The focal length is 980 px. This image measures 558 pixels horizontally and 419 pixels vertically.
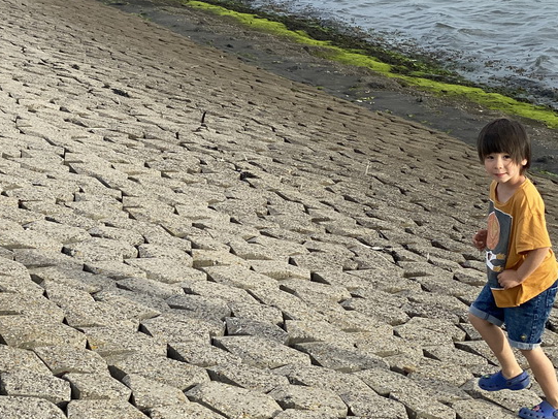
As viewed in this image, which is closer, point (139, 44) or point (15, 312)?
point (15, 312)

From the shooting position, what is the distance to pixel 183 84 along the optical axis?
1100 centimetres

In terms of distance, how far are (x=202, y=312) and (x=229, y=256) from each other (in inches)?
37.3

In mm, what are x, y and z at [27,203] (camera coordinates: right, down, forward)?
(-1623, -36, 6234)

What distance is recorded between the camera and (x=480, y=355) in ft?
17.6

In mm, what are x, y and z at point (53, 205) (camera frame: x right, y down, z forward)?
(-1471, -23, 6304)

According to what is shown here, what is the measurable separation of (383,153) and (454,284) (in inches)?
133

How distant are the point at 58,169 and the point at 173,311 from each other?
2.33 m

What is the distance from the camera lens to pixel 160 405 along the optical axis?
4.13m

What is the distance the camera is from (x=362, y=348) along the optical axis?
5.16 metres

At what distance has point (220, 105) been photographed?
10.3m

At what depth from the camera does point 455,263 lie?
6813 mm

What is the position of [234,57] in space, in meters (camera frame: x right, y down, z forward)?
(-0.63, -2.17, 13.89)

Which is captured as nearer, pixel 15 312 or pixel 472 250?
pixel 15 312

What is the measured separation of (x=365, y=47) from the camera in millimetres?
15402

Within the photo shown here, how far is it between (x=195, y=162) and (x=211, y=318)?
306 centimetres

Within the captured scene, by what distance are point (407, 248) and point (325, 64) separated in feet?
24.5

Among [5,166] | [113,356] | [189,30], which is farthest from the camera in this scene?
[189,30]

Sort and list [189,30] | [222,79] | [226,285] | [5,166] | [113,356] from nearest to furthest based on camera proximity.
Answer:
[113,356]
[226,285]
[5,166]
[222,79]
[189,30]

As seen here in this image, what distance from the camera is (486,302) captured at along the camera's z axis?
465cm

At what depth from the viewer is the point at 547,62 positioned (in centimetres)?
1490

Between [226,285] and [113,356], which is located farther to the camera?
[226,285]

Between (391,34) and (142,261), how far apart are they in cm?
1152
